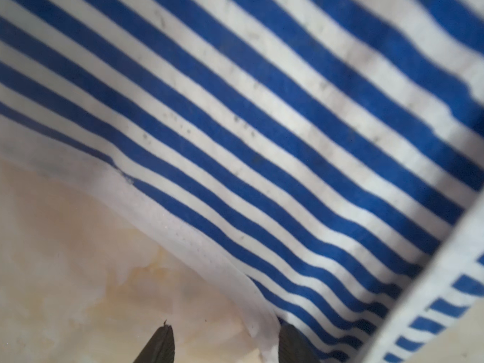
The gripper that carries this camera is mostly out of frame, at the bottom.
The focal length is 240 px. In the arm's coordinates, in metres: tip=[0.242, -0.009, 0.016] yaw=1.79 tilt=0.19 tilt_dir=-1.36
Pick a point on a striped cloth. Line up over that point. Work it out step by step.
Striped cloth: pixel (318, 128)
Where the gripper would land: (224, 320)
Gap right in the picture ≈ 0.025 m
Gap up in the picture ≈ 0.076 m
Picture right, in the arm's axes = (cos(yaw), sin(yaw)) = (cos(1.79), sin(1.79)) = (-0.217, 0.976)
Picture up, in the arm's axes = (-sin(yaw), cos(yaw)) = (-0.976, -0.217)
Move = gap right × picture right + gap up × picture up = 0.025 × (-0.217, 0.976) + 0.076 × (-0.976, -0.217) = (-0.080, 0.008) m
New position = tip + move = (0.242, -0.009) + (-0.080, 0.008) = (0.162, -0.001) m
Distance to move = √((-0.080)² + 0.008²) = 0.080 m
Already lined up (within 0.02 m)? 0.080 ≥ 0.02, so no
